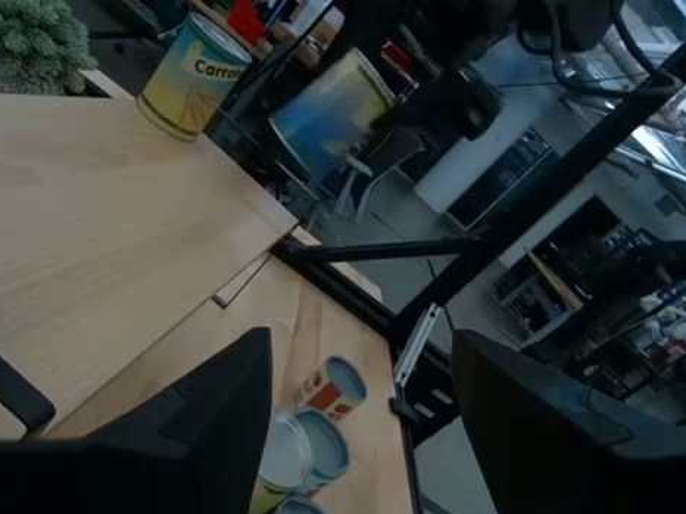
> Determine if the end effector, advanced 30 inches along its pointing direction, would still be short of the low can @ column 206, row 61. Return a boolean.
False
> To get the tool pointing straight at the low can @ column 206, row 61, which way do I go and by how much? Round it. Reply in plain English.
The offset is 5 inches to the left and 3 inches up.
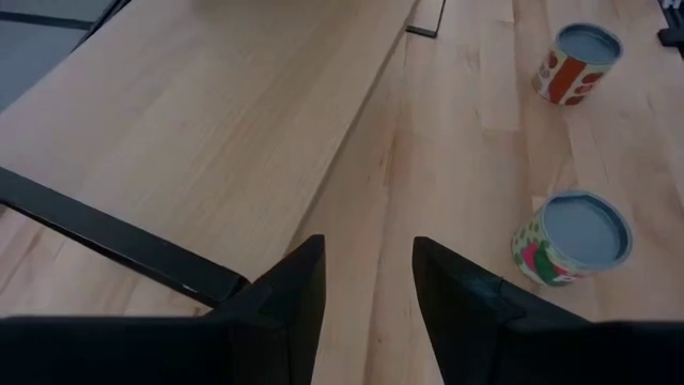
> Determine if the end effector, advanced 4 inches along its pointing direction, would still be short of the silvery-topped can @ column 571, row 244. Return a boolean.
True
> To get the tool pointing straight at the low can @ column 583, row 57, which way do I go and by how much? Round it. Reply in plain English.
The offset is 9 inches to the right and 3 inches up.
